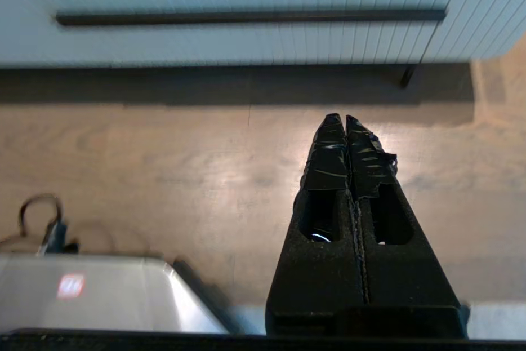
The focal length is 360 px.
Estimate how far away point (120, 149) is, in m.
0.786
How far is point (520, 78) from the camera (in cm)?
78.1
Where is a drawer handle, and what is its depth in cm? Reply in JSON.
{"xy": [251, 17], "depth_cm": 54.3}
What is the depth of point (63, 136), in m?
0.800
